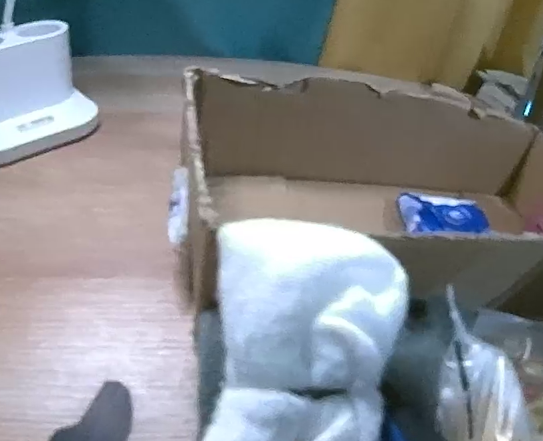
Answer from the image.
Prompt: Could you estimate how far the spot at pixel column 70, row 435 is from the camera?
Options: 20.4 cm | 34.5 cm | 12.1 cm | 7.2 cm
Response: 7.2 cm

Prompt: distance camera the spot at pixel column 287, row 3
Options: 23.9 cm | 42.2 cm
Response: 42.2 cm

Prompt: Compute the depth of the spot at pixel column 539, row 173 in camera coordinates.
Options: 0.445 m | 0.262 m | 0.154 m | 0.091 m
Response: 0.262 m

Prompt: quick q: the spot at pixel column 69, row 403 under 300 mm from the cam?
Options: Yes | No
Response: Yes

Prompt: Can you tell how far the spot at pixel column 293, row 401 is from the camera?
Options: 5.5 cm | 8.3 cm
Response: 8.3 cm

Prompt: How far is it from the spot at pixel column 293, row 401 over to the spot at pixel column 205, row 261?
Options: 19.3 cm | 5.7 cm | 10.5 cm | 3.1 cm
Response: 5.7 cm

